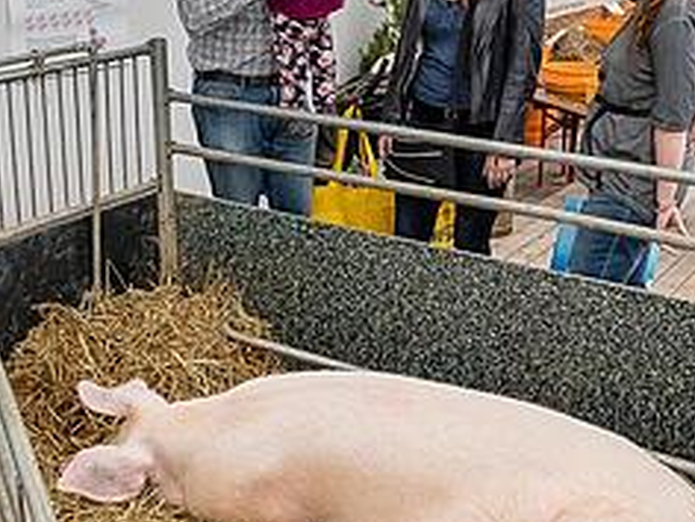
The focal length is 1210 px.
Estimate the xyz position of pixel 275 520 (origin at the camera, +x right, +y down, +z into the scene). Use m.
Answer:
(-0.18, 0.64, 2.91)

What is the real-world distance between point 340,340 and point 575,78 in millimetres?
3646

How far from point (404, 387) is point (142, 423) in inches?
27.6

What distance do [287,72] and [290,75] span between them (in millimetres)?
16

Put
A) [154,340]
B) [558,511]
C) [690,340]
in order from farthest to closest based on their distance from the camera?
[154,340] > [690,340] > [558,511]

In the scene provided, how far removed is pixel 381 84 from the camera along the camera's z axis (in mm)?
7050

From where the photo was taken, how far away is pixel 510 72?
13.5ft

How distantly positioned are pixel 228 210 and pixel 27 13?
4.57 feet

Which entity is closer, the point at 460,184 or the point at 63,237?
the point at 63,237

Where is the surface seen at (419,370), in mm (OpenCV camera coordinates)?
(211, 324, 3544)

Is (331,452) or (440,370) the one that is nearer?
(331,452)

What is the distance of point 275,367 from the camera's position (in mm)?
3742

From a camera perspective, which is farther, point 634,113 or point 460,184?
point 460,184

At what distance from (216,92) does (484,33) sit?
1110 mm

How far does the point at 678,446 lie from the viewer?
3141 mm

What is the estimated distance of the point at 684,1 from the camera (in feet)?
11.7

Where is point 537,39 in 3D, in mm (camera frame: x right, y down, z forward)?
(629, -725, 4093)

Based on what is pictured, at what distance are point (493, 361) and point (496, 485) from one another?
0.75 meters

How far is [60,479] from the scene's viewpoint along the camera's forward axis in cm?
305

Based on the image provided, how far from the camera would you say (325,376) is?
10.2 feet

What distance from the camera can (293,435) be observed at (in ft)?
9.54

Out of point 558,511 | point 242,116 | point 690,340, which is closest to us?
point 558,511

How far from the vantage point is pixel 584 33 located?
8.82 metres
